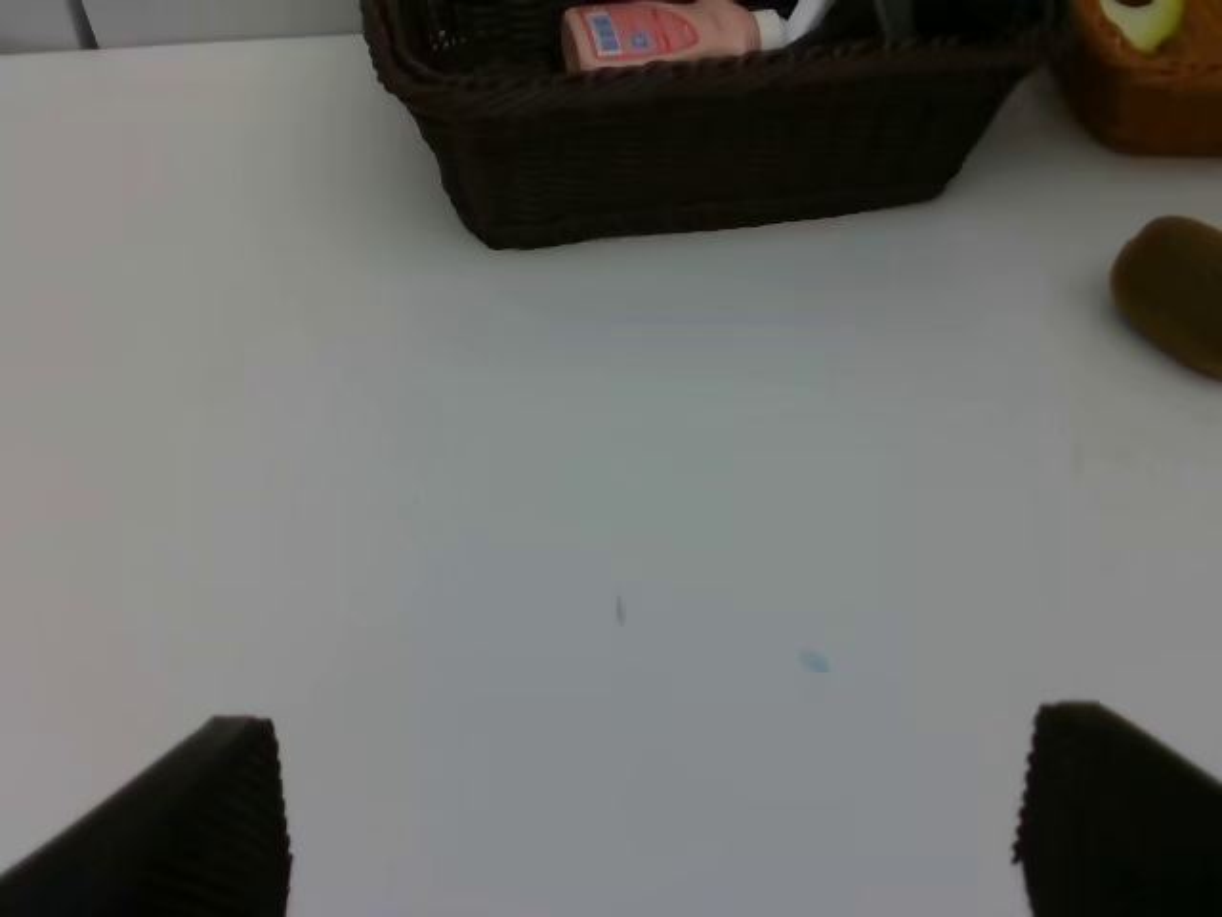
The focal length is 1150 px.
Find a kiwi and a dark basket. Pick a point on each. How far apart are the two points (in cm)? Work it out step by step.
Kiwi: pixel (1175, 289), depth: about 49.8 cm
Dark basket: pixel (709, 153), depth: about 50.9 cm
Gap in the image plane: about 20.7 cm
Depth gap = 50.9 - 49.8 = 1.1 cm
Straight-line distance = sqrt(gap in the image plane^2 + depth gap^2) = sqrt(20.7^2 + 1.1^2) = 20.7 cm
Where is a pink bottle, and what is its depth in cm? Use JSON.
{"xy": [659, 35], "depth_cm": 57.6}
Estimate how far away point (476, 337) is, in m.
0.510
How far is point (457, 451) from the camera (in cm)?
47.1
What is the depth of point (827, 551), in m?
0.448
